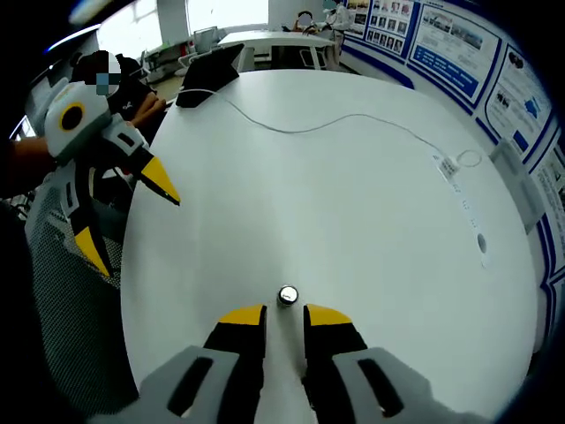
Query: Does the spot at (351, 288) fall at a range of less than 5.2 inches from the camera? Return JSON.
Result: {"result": false}
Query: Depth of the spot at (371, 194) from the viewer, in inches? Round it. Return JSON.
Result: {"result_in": 9}
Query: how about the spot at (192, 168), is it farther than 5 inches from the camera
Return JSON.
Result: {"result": true}
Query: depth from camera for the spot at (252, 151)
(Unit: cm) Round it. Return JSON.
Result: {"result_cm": 27}
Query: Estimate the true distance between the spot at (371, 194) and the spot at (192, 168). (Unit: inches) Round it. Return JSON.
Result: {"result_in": 10}
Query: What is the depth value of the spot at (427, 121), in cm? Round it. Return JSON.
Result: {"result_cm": 40}
